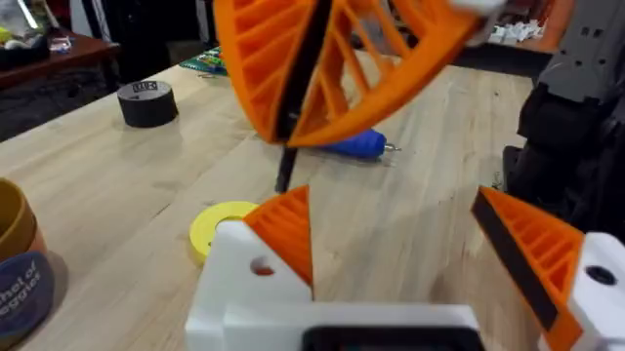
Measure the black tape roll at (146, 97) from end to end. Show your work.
Physical size ≈ 8.2 cm
Endpoints: (122, 110), (173, 97)
Size in the image = √((173 − 122)² + (110 − 97)²) = 53 px
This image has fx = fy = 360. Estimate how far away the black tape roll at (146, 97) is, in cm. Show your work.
Distance = focal length × physical size / size in the image = 360 × 8.2 / 53 = 55.7 cm
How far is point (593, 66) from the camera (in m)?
0.335
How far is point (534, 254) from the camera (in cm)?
18.3
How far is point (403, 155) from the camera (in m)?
0.545
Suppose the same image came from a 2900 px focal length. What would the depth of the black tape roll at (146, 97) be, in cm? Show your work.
Distance = focal length × physical size / size in the image = 2900 × 8.2 / 53 = 448.7 cm
